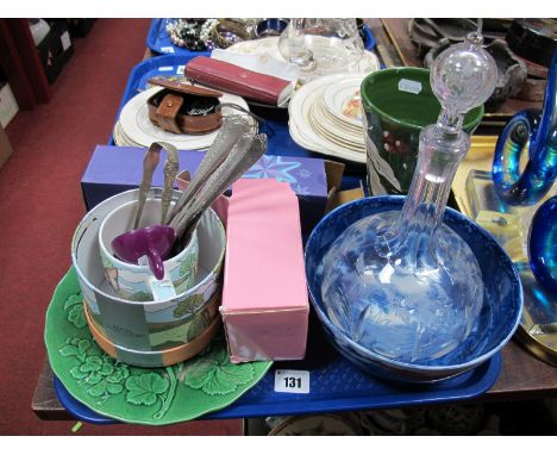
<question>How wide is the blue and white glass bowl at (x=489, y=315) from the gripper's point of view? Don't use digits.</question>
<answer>Twenty-two centimetres.</answer>
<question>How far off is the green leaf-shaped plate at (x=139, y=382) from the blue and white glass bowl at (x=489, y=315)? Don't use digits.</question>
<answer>Thirty-five centimetres.</answer>
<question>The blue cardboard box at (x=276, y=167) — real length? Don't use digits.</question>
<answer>Twenty-six centimetres.</answer>
